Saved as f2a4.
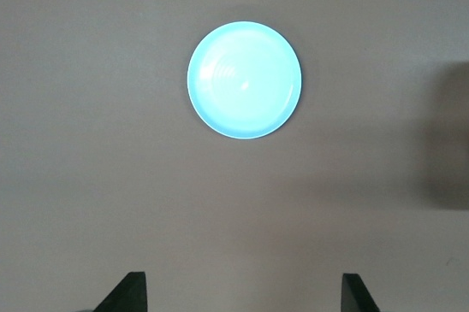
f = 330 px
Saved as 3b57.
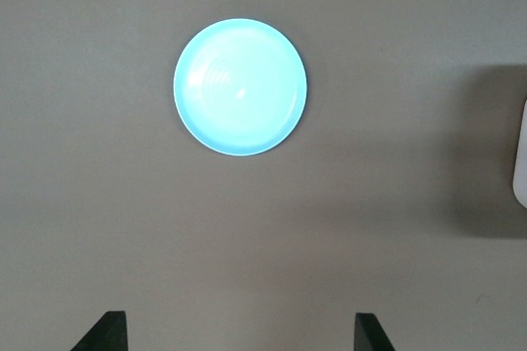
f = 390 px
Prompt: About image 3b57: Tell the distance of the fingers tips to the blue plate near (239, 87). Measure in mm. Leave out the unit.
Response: 437

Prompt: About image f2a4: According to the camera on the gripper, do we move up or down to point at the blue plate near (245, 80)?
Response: up

